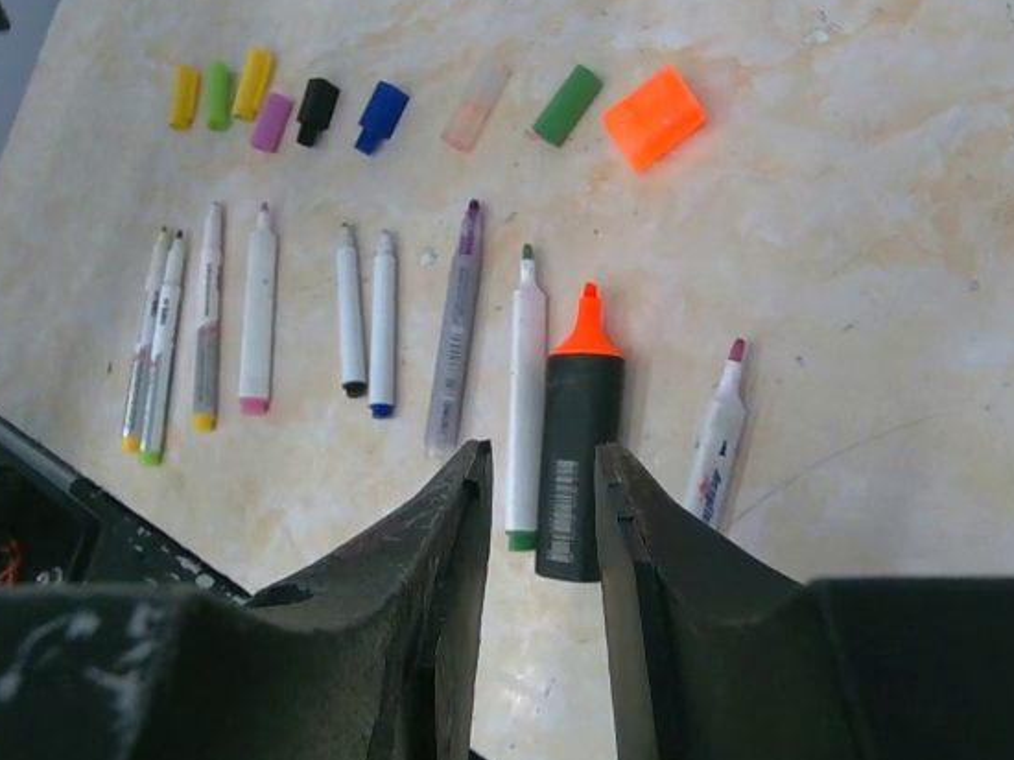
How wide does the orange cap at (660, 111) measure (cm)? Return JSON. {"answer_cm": 3.0}
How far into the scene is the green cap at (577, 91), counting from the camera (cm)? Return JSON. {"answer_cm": 27.6}
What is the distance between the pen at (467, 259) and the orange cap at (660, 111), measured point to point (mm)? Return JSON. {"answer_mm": 93}
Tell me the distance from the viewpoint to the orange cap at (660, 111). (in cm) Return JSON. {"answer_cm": 24.9}
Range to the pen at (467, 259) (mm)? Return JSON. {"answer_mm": 286}
